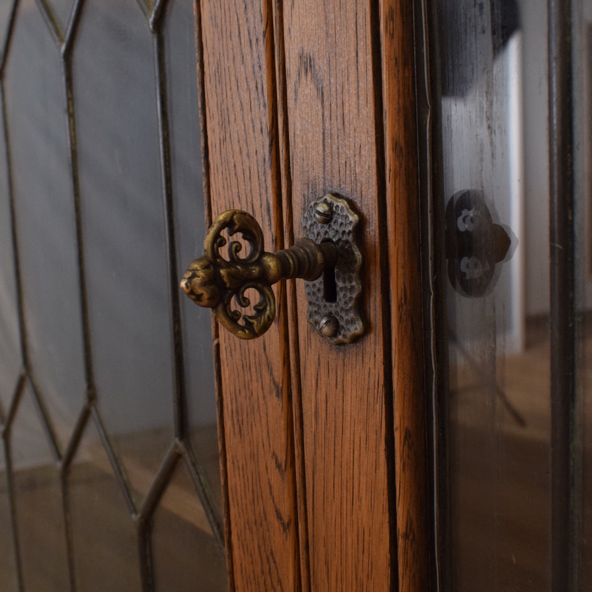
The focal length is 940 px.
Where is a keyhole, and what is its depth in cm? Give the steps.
Pixel: (329, 284)
Endpoints: (327, 241), (330, 301)
Apparent size = sqrt((330 - 327)**2 + (301 - 241)**2) = 60 px
Real size ~ 2.0 cm
Depth = focal length * real size / apparent size = 940 * 2.0 / 60 = 31.3 cm
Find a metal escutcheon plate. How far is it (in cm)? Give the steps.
Pixel: (347, 271)
Endpoints: (331, 193), (339, 344)
Apparent size = sqrt((339 - 331)**2 + (344 - 193)**2) = 151 px
Real size ~ 5.0 cm
Depth = focal length * real size / apparent size = 940 * 5.0 / 151 = 31.1 cm
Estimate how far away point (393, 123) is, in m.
0.293
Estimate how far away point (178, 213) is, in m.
0.396
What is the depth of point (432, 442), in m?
0.306
